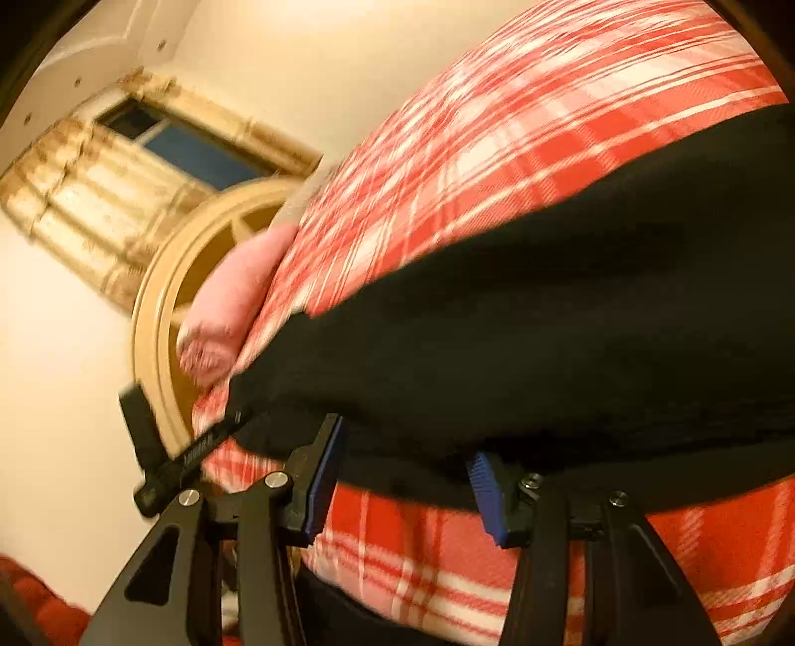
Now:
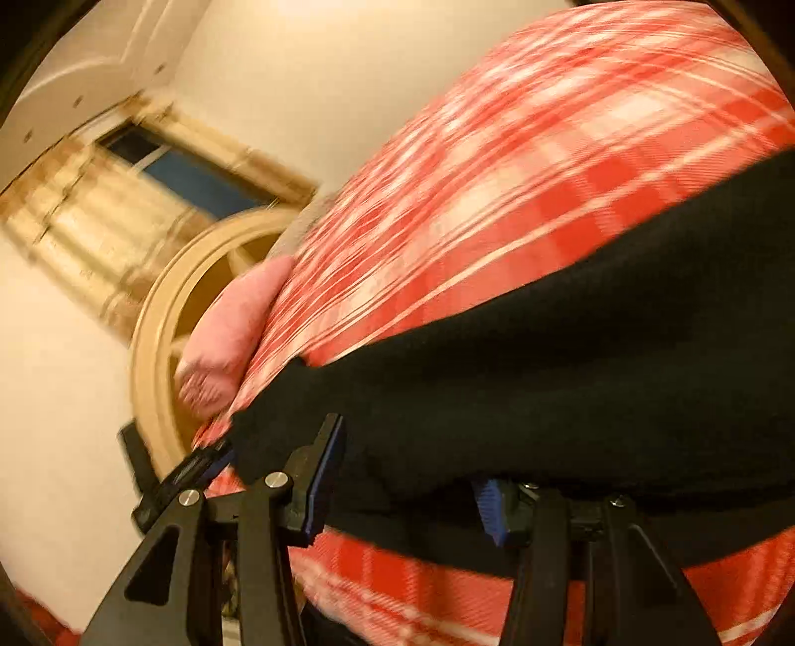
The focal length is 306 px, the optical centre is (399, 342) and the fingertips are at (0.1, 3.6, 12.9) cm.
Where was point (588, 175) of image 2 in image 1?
[590, 126]
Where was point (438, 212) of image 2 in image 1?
[444, 167]
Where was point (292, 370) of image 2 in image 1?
[294, 324]
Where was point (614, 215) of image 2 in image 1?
[614, 158]
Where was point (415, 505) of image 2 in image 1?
[412, 457]
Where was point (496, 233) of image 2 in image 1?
[501, 178]
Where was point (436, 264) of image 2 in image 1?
[442, 210]
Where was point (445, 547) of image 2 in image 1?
[443, 497]
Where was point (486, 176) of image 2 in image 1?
[491, 132]
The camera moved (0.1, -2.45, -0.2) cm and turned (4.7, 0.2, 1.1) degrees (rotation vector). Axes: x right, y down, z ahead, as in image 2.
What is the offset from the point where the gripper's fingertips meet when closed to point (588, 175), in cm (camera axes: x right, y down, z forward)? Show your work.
In image 1: (590, 126)
Lens distortion: too large to triangulate
Depth by eye ≈ 14.0 cm
Right of the camera ≈ 11.6 cm
Down from the camera ≈ -10.2 cm
Offset = (right, down, depth) - fingertips = (11.6, -10.2, 14.0) - (0.1, 3.6, 12.9) = (11.5, -13.8, 1.1) cm
Between the fingers? no
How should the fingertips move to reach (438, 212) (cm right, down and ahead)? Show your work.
In image 1: (444, 167)
Lens distortion: too large to triangulate
Depth by eye ≈ 29.0 cm
Right of the camera ≈ 3.9 cm
Down from the camera ≈ -13.2 cm
Offset = (right, down, depth) - fingertips = (3.9, -13.2, 29.0) - (0.1, 3.6, 12.9) = (3.8, -16.8, 16.1) cm
Between the fingers? no
